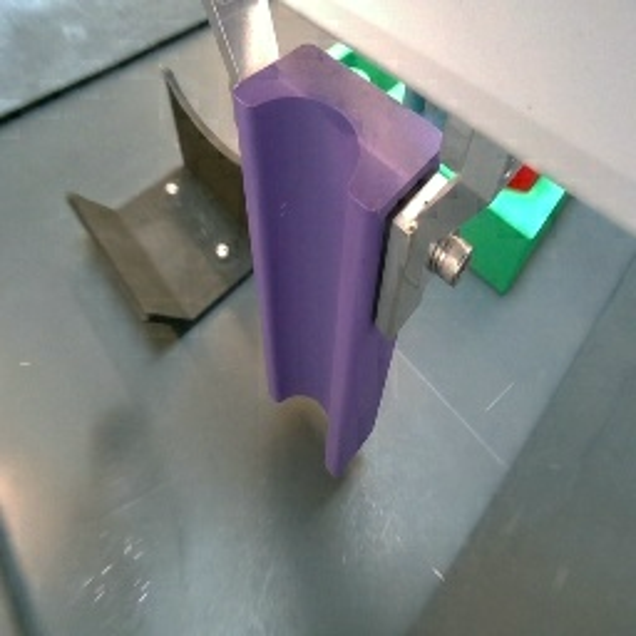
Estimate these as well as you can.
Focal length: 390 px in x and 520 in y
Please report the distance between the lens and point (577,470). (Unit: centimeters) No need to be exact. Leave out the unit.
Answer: 21
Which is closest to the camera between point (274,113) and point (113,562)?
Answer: point (274,113)
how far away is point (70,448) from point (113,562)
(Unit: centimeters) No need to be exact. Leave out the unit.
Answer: 7
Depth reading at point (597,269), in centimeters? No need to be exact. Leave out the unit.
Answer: 32
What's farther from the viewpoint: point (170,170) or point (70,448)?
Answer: point (170,170)
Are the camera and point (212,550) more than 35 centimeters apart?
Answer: nope
